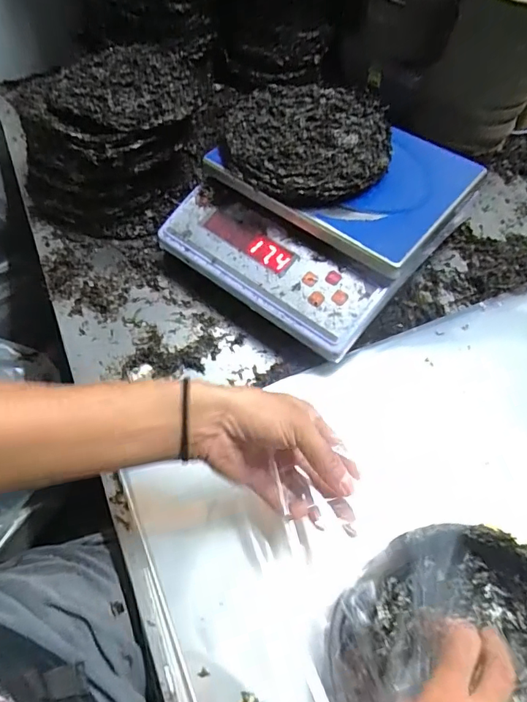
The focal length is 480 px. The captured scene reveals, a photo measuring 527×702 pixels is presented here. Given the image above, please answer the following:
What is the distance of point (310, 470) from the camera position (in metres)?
0.389

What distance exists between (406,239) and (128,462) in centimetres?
35.5

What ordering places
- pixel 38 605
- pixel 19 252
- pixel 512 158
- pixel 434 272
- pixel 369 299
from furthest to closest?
pixel 19 252 → pixel 512 158 → pixel 434 272 → pixel 369 299 → pixel 38 605

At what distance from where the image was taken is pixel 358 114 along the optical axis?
1.918ft

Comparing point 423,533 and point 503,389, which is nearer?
point 423,533

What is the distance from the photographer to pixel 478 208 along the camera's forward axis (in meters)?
0.694

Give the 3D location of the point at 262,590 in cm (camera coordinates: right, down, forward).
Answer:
(-0.1, 22.3, 44.4)

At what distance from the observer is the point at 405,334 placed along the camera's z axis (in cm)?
55.2

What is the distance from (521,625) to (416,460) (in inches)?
6.56

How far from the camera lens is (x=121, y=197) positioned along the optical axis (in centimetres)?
63.0

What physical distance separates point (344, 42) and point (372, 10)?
6.3cm

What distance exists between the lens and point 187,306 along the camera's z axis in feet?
1.935

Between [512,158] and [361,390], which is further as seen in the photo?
[512,158]

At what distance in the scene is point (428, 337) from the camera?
0.550 m

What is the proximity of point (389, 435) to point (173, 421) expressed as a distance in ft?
0.877

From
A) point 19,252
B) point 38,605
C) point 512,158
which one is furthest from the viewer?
point 19,252

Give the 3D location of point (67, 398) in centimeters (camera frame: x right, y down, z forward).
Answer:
(-13.6, 3.3, 33.2)

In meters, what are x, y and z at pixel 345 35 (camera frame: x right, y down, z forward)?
(0.138, -0.532, 0.804)

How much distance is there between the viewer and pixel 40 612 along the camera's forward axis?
407 mm

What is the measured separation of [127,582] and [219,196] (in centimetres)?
43.0

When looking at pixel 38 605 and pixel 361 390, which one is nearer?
pixel 38 605

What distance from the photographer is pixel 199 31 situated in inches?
29.48

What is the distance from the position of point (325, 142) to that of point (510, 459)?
400 millimetres
